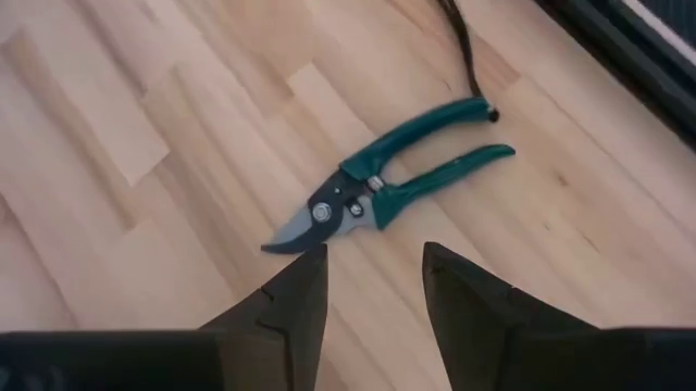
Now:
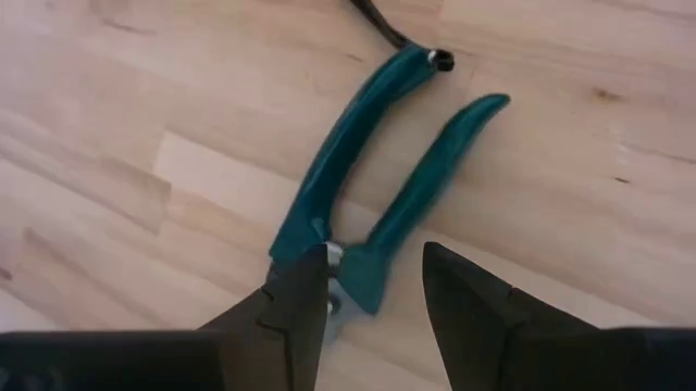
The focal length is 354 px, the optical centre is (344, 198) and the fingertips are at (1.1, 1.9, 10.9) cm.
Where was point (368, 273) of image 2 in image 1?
[388, 204]
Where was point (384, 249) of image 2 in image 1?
[403, 198]
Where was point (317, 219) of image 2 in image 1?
[377, 159]
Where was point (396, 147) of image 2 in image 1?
[440, 146]
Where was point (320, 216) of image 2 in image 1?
[380, 159]
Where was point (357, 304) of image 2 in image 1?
[373, 219]
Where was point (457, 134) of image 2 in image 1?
[478, 156]
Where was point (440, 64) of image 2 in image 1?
[491, 116]
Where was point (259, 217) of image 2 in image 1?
[340, 143]
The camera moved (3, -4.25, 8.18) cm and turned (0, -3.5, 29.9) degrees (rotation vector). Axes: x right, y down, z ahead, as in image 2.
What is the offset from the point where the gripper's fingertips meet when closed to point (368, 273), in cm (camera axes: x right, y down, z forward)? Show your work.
Match in image 1: (388, 204)
Lens distortion: small
Corrected for the turn = (388, 204) rotated by (0, 3.5, -29.9) degrees = (406, 176)
Parallax in y = 176 - 273 = -97 px
Pixels from centre = 176 - 198 = -22 px
Depth = (focal length × move down - pixels from centre × move ahead) / parallax = (354 × (-4.25) - (-22) × 8.18) / (-97) = (-1504.5 - (-179.96)) / (-97) = -1324.54 / (-97) = 13.7 cm
Right of the camera = (x - centre x) × depth / focal length = (368 - 344) × 13.7 / 354 = 0.9 cm
Down from the camera = (y - centre y) × depth / focal length = (273 - 198) × 13.7 / 354 = 2.9 cm
From the fingertips = (right, down, depth) - fingertips = (0.9, 2.9, 13.7) - (1.1, 1.9, 10.9) = (-0.2, 1.0, 2.8) cm
Would the fingertips close on that exact spot? no
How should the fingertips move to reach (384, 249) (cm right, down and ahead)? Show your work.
Match in image 1: (403, 198)
Lens distortion: small
Corrected for the turn = (403, 198) rotated by (0, 3.5, -29.9) degrees = (417, 163)
Parallax in y = 163 - 249 = -86 px
Pixels from centre = 163 - 198 = -35 px
Depth = (focal length × move down - pixels from centre × move ahead) / parallax = (354 × (-4.25) - (-35) × 8.18) / (-86) = (-1504.5 - (-286.3)) / (-86) = -1218.2 / (-86) = 14.2 cm
Right of the camera = (x - centre x) × depth / focal length = (384 - 344) × 14.2 / 354 = 1.6 cm
Down from the camera = (y - centre y) × depth / focal length = (249 - 198) × 14.2 / 354 = 2.0 cm
From the fingertips = (right, down, depth) - fingertips = (1.6, 2.0, 14.2) - (1.1, 1.9, 10.9) = (0.5, 0.1, 3.3) cm
Would the fingertips close on that exact spot? no
